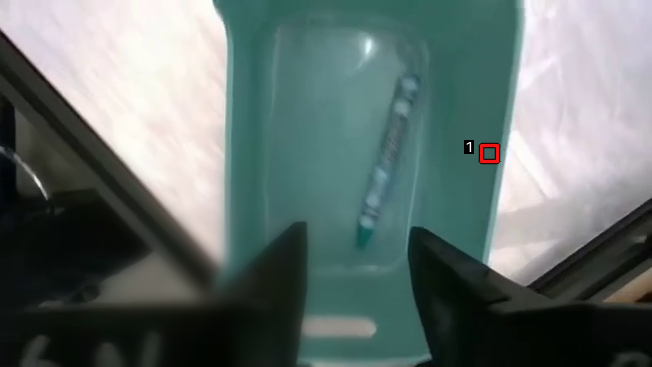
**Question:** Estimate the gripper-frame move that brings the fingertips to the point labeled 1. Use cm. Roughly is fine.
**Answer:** Right 5 centimetres / up 2 centimetres / forward 3 centimetres.

